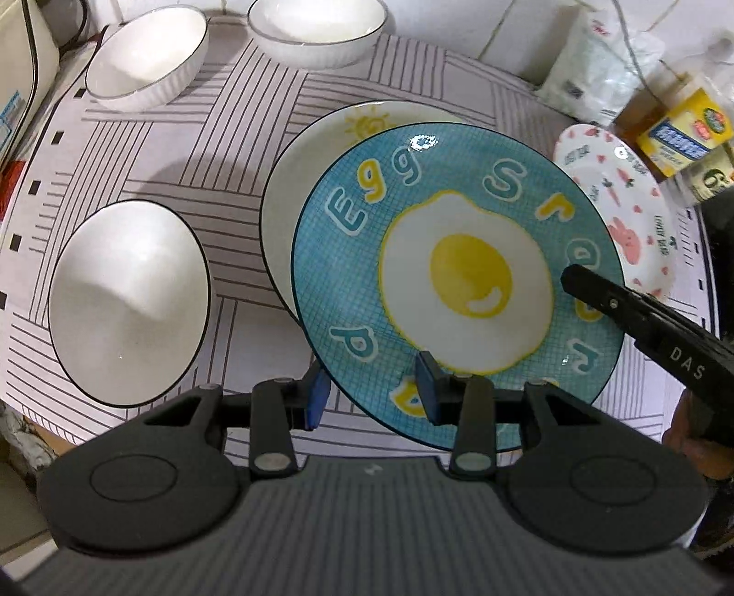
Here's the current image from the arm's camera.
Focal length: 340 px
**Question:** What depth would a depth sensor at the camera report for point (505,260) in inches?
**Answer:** approximately 8.2 inches

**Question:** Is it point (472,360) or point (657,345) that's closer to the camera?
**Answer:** point (657,345)

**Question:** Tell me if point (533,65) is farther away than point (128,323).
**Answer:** yep

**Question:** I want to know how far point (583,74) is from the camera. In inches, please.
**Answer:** approximately 10.0 inches

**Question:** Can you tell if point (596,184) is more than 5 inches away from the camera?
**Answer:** yep

